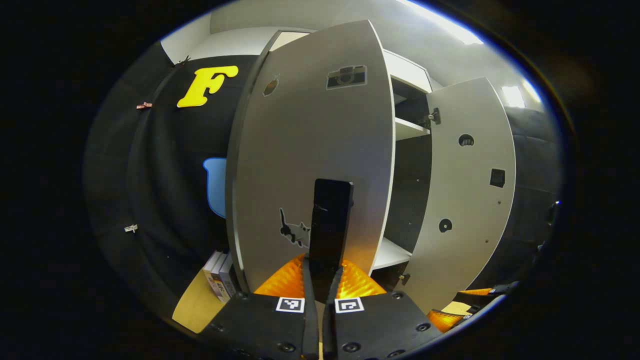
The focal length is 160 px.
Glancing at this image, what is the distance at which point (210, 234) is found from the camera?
54.5cm

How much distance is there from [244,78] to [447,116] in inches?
31.84

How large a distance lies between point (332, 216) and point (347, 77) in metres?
0.16

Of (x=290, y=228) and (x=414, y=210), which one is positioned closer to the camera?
(x=290, y=228)

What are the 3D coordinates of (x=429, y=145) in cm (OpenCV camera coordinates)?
(33.9, -12.7, 39.2)

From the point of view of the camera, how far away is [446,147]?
0.31 meters

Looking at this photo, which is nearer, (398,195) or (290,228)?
(290,228)

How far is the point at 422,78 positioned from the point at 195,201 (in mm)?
1011

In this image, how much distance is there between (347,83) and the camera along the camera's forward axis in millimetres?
138

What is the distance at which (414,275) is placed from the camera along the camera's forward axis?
350mm

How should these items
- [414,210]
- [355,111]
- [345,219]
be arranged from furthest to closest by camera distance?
[414,210], [355,111], [345,219]

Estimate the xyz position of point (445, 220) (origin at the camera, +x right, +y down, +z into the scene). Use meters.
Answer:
(0.318, 0.109, 0.297)

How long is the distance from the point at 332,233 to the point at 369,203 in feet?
0.15

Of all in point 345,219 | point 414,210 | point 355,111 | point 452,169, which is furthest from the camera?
point 414,210

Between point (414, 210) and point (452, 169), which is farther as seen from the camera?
point (414, 210)

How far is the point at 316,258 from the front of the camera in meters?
0.12

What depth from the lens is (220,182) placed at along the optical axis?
552 mm

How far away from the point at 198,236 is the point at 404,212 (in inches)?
33.50

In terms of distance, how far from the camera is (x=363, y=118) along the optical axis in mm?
135

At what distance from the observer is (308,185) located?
0.506ft

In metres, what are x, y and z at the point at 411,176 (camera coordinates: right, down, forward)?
(0.318, -0.024, 0.485)

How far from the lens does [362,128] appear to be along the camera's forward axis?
0.14m

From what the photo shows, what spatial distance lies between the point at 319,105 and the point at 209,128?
0.60 m
